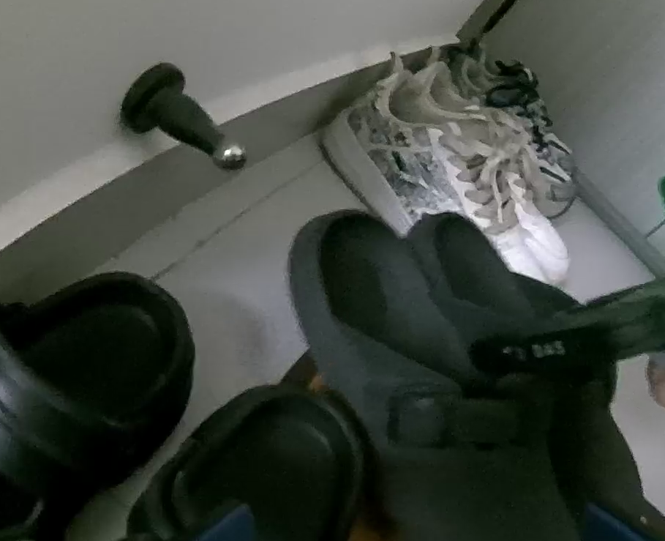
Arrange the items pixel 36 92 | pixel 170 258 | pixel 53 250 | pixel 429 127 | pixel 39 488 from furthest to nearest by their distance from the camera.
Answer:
pixel 429 127 → pixel 170 258 → pixel 53 250 → pixel 36 92 → pixel 39 488

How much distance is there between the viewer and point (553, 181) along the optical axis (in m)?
0.65

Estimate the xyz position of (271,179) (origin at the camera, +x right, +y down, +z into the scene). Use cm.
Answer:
(-5.7, -8.3, 48.9)

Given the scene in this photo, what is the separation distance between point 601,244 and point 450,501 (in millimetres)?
628

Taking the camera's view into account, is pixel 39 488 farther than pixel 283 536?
No

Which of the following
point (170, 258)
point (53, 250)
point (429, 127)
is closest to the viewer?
point (53, 250)

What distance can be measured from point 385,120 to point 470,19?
449mm

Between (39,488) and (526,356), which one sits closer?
(39,488)

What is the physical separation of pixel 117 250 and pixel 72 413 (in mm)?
206

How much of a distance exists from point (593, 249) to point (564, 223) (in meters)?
0.06

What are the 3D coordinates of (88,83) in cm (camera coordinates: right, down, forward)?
(-12.1, -9.6, 24.0)

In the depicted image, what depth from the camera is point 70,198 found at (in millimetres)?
266

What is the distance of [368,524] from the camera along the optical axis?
306mm

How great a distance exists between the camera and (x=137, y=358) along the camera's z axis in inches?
10.64

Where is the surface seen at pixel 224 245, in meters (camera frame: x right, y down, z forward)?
(-0.083, -0.021, 0.413)

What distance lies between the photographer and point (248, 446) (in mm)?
255

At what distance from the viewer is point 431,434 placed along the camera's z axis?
26.9 centimetres

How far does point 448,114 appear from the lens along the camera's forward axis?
53.3 cm

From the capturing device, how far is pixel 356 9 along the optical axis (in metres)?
0.46

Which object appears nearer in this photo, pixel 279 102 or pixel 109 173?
pixel 109 173

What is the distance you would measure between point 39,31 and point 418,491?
11.33 inches

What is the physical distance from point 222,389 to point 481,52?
2.008 feet

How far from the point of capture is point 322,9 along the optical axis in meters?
0.40
